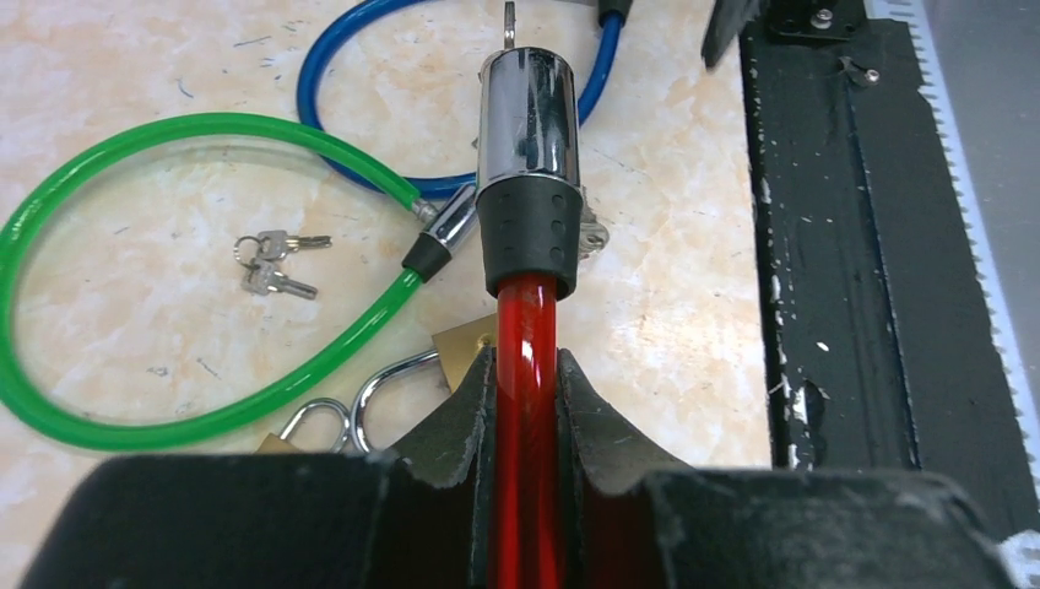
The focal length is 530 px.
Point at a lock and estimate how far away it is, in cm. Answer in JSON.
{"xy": [334, 405], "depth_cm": 25.9}
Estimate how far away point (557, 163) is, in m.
0.115
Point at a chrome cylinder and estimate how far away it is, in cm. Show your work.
Location: (529, 107)
Edges: (480, 120), (576, 117)
Span in the image = √((576 - 480)² + (120 - 117)²) = 96 px
True span ≈ 2.2 cm
Depth = focal length · true span / span in the image = 530 · 2.2 / 96 = 12.1 cm
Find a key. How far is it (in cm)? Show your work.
Location: (265, 281)
Edges: (249, 273), (315, 295)
Span in the image = √((315 - 249)² + (295 - 273)²) = 70 px
True span ≈ 3.9 cm
Depth = focal length · true span / span in the image = 530 · 3.9 / 70 = 29.5 cm
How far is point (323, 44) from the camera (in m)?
0.344
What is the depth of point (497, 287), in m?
0.112
